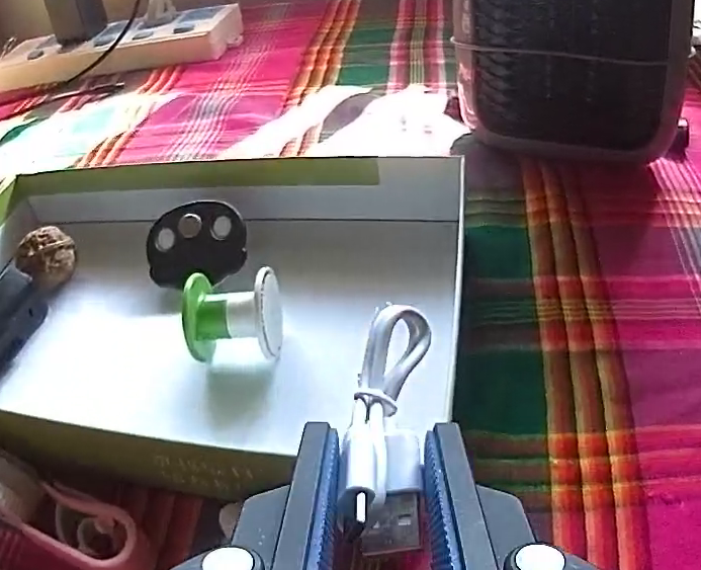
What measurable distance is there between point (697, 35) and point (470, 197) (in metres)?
0.23

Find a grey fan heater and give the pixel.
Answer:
(572, 32)

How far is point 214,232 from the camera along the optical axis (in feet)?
0.87

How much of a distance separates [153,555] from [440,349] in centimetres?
12.4

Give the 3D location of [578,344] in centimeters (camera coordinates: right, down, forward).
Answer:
(8.5, 2.2, 22.1)

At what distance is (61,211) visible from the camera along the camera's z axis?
12.39 inches

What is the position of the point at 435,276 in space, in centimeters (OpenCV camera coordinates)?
(3.5, -0.3, 25.4)

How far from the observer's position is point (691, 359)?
0.21 m

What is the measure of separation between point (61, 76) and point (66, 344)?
14.04 inches

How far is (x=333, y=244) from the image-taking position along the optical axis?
277 millimetres

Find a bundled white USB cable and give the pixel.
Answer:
(384, 407)

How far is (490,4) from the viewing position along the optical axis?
26.4cm

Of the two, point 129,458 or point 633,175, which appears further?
point 633,175

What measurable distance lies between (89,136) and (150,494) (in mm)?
292

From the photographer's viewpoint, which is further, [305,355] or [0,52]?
[0,52]

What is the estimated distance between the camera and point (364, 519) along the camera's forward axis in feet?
0.36

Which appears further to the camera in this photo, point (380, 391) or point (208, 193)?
point (208, 193)

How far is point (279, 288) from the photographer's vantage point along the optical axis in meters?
0.26

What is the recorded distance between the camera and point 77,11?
48.2 cm
